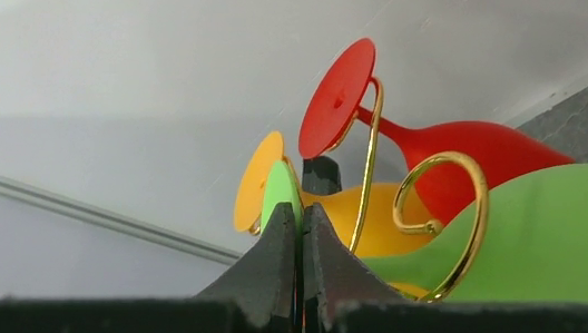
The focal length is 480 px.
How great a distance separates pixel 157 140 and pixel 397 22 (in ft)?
1.459

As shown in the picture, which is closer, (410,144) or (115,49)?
(410,144)

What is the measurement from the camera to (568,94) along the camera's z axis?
0.549m

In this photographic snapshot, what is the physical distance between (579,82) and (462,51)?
0.138 meters

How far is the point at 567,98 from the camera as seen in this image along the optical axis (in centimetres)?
54.6

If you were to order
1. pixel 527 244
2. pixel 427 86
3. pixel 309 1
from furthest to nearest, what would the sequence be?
pixel 427 86, pixel 309 1, pixel 527 244

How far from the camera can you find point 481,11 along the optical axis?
50.3cm

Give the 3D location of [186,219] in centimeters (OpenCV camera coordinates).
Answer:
(-22.8, 11.3, 103.2)

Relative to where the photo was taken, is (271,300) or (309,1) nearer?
(271,300)

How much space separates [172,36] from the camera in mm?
593

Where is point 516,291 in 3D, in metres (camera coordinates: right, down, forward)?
(0.078, 0.044, 0.166)

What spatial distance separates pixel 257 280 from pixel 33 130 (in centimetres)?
84.8

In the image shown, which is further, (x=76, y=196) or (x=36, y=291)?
(x=76, y=196)

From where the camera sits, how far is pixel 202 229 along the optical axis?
1065 millimetres

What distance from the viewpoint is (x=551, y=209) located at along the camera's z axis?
0.170 meters

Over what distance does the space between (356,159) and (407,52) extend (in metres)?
0.235

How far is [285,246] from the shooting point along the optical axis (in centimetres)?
10.5

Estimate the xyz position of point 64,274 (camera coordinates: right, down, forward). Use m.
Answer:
(-0.457, 0.215, 0.969)

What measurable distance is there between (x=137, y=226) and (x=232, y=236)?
0.677 feet

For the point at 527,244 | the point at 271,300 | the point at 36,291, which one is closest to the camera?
the point at 271,300

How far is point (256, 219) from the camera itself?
0.320m

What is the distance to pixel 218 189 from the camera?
0.902 m

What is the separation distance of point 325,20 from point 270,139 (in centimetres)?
24.0
